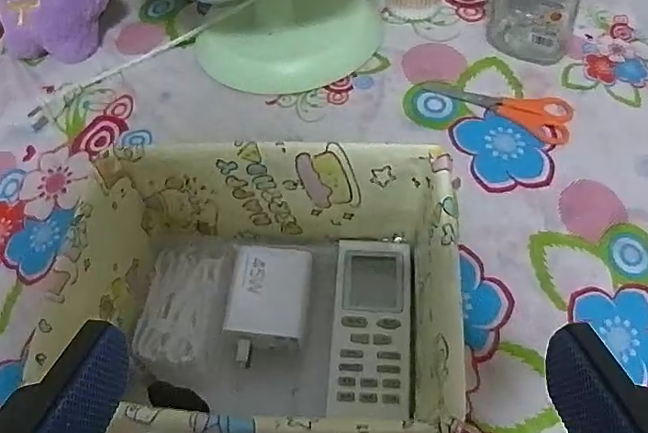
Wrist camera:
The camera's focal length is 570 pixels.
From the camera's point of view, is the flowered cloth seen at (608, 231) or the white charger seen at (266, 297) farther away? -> The flowered cloth.
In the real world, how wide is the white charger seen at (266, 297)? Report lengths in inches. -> 1.7 in.
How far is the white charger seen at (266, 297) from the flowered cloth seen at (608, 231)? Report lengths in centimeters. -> 23.7 cm.
